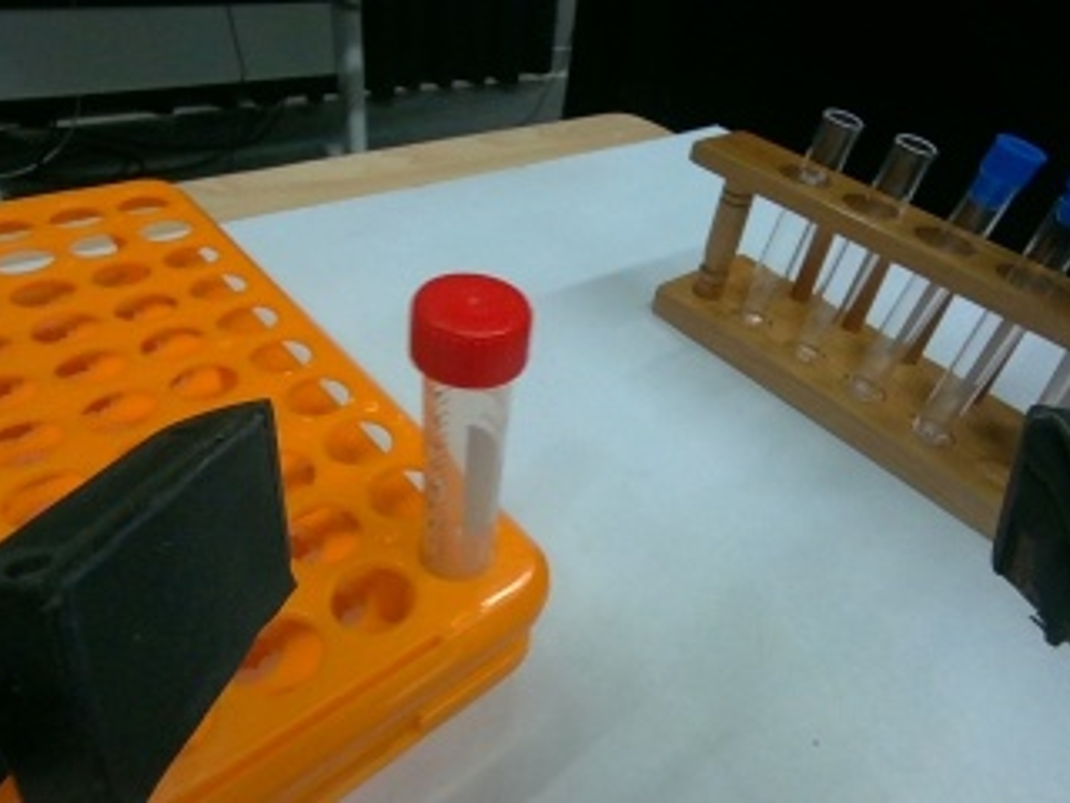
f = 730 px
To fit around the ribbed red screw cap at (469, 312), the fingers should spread 0.020 m.
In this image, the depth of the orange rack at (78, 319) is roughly 0.220 m.
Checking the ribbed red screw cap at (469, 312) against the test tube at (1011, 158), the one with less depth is the ribbed red screw cap.
